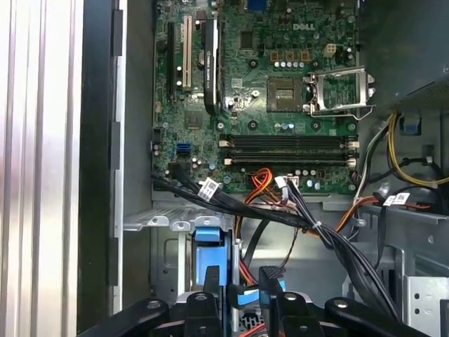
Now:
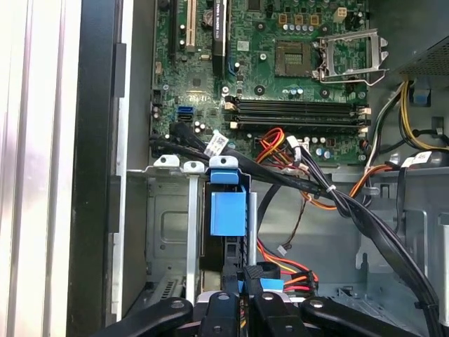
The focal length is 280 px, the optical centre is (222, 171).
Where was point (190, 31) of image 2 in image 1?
[186, 73]
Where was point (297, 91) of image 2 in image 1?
[288, 126]
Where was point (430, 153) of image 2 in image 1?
[408, 195]
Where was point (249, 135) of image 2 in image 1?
[243, 170]
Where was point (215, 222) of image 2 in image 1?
[199, 275]
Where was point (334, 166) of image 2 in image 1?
[325, 195]
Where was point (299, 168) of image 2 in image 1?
[287, 206]
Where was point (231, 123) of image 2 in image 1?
[226, 160]
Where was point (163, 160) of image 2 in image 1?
[155, 220]
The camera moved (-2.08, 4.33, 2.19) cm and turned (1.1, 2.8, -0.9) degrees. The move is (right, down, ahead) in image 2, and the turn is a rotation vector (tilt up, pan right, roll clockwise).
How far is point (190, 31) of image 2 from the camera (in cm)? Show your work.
In image 1: (186, 73)
Lens distortion: small
Without the rotation = (186, 73) rotated by (-1.1, -2.8, 0.9) degrees = (174, 78)
Disparity in y = 78 - 31 = 47 px
Pixels from centre = 78 - 171 = -93 px
Depth = (focal length * move down - pixels from centre * move ahead) / disparity = (280 * 4.33 - (-93) * 2.19) / 47 = (1212.4 - (-203.67)) / 47 = 1416.07 / 47 = 30.1 cm
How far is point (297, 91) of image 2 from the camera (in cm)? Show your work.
In image 1: (288, 126)
Lens distortion: small
Without the rotation = (288, 126) rotated by (-1.1, -2.8, 0.9) degrees = (274, 133)
Disparity in y = 133 - 91 = 42 px
Pixels from centre = 133 - 171 = -38 px
Depth = (focal length * move down - pixels from centre * move ahead) / disparity = (280 * 4.33 - (-38) * 2.19) / 42 = (1212.4 - (-83.22)) / 42 = 1295.62 / 42 = 30.8 cm
